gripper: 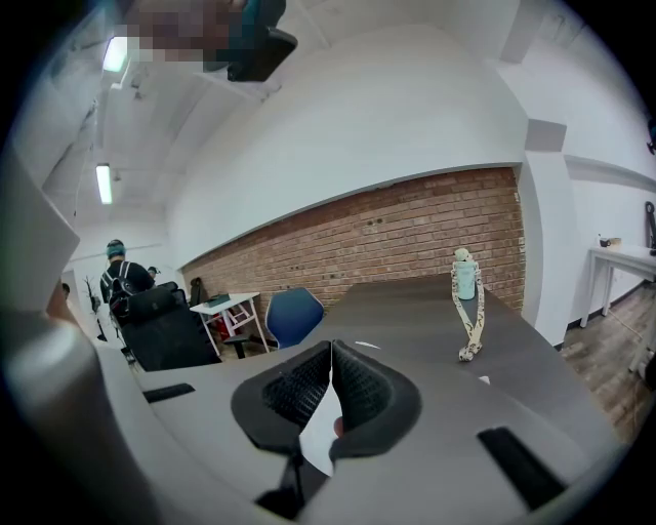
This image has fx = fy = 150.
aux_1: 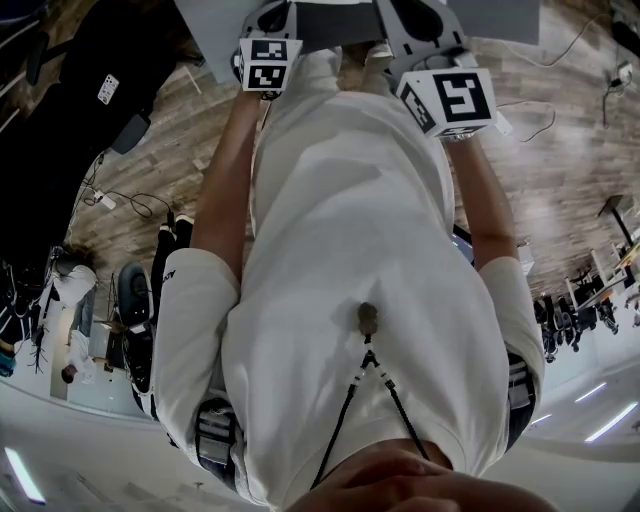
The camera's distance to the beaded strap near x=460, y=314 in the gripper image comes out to 0.51 m.
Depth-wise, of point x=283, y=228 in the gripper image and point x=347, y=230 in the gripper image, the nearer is point x=347, y=230 in the gripper image.
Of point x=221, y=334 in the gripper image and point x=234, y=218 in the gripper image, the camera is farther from point x=221, y=334 in the gripper image.
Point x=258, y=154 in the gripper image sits 1.33 m from the camera.
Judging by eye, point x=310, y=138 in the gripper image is 1.09 m from the camera.
